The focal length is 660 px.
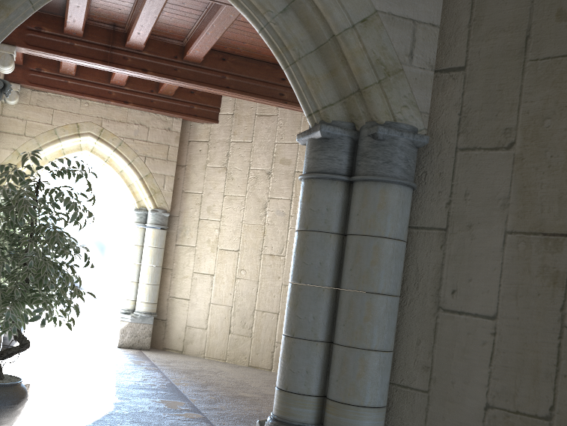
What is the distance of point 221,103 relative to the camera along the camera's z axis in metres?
8.47

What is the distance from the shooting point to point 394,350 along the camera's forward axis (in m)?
2.87

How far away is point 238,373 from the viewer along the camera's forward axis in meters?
7.11

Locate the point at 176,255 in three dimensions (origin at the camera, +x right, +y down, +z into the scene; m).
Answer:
(-1.38, 0.55, 8.43)

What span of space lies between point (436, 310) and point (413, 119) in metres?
0.80

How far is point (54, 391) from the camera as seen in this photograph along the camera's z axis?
4907mm

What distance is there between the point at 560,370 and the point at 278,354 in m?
5.45

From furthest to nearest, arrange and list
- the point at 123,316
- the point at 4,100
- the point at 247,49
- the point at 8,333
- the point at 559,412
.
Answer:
the point at 123,316 > the point at 4,100 > the point at 247,49 > the point at 8,333 > the point at 559,412

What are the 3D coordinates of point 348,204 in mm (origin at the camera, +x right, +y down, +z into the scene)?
(277, -37, 2879)

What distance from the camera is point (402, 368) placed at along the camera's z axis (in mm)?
2825

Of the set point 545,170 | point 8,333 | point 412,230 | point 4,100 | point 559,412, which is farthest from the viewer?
point 4,100

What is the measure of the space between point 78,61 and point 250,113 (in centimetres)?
239

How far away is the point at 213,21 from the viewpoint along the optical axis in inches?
224

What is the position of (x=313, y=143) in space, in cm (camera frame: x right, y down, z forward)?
(13, -30, 292)

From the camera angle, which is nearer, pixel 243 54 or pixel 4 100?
pixel 243 54

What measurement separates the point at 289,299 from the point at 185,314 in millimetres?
5579

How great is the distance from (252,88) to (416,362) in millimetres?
4768

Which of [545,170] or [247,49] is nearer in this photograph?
[545,170]

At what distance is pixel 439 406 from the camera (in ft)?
8.82

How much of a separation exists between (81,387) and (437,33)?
12.8ft

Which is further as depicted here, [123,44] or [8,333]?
[123,44]

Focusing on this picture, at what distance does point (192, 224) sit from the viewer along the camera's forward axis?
27.5ft

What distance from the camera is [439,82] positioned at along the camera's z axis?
295cm
